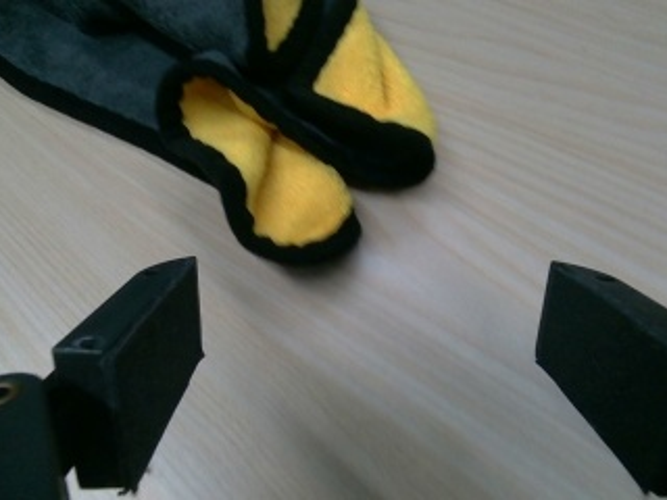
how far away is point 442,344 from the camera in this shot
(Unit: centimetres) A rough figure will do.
14
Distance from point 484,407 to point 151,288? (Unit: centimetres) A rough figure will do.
10
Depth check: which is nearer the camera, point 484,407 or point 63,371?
point 63,371
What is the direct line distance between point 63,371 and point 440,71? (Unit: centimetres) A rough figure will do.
20
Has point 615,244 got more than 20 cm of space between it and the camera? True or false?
False.
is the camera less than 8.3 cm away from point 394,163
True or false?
False.
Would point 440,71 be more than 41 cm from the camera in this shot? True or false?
False.
